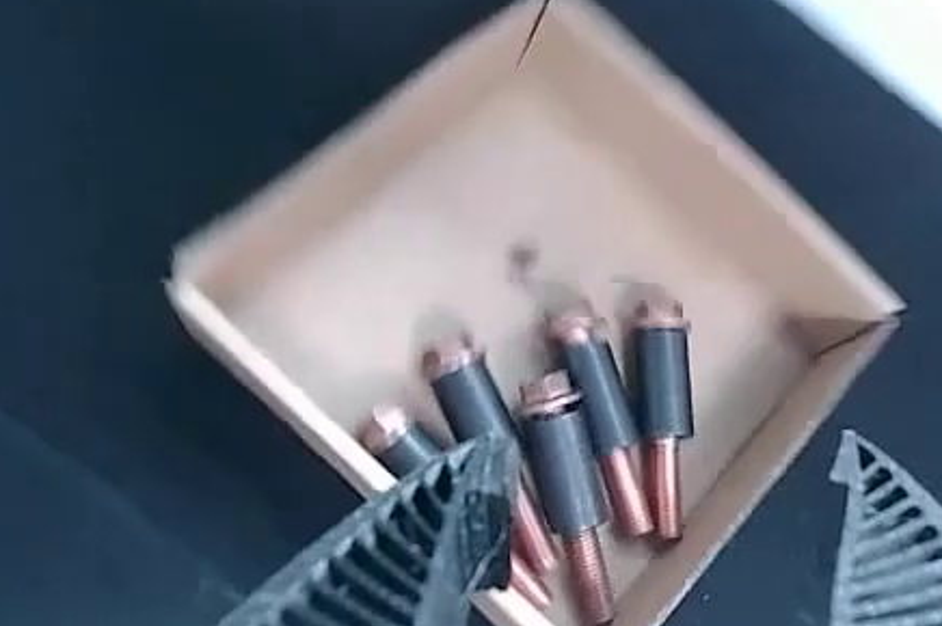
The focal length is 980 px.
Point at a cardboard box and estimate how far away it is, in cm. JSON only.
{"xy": [543, 167], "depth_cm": 34.6}
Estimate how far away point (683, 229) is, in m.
0.352
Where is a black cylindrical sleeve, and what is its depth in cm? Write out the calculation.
Pixel: (590, 361)
Edges: (582, 341), (619, 447)
Size in the image = √((619 - 582)² + (447 - 341)²) = 112 px
True size ≈ 3.6 cm
Distance from the camera = focal length · true size / size in the image = 980 · 3.6 / 112 = 31.5 cm
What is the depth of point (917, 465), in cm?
35.4
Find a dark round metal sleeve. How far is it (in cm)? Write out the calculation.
Pixel: (662, 348)
Edges: (662, 328), (666, 436)
Size in the image = √((666 - 662)² + (436 - 328)²) = 108 px
True size ≈ 3.6 cm
Distance from the camera = focal length · true size / size in the image = 980 · 3.6 / 108 = 32.7 cm
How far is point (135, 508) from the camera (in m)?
0.285
